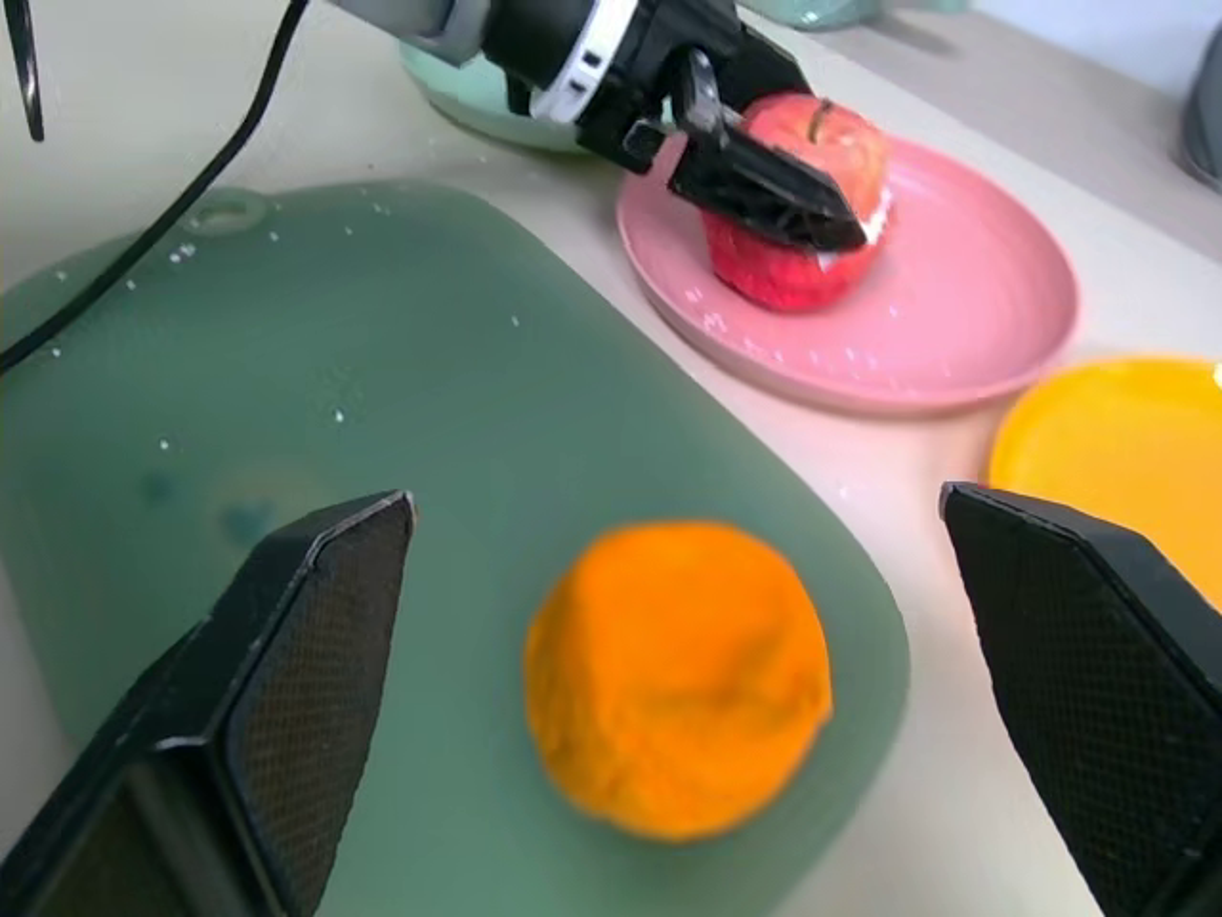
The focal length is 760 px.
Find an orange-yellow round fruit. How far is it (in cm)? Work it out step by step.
Location: (680, 681)
Endpoints: (668, 522), (688, 839)
Span in pixels = √((688 − 668)² + (839 − 522)²) = 318 px
Actual span ≈ 6.5 cm
Distance from the camera = focal length × actual span / span in pixels = 760 × 6.5 / 318 = 15.5 cm
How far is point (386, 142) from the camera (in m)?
0.36
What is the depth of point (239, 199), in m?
0.32
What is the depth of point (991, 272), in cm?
32.8
